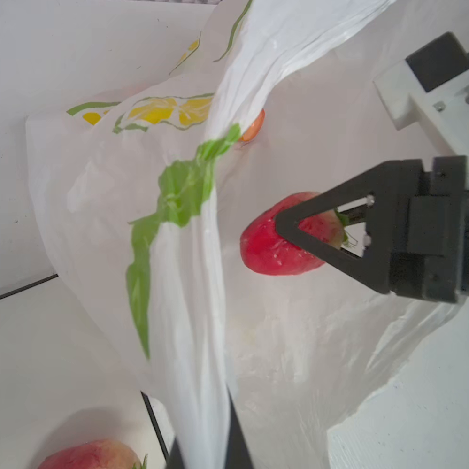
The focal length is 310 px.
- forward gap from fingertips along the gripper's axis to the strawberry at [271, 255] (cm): 12
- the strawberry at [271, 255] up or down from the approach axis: down
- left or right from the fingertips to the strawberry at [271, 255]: right
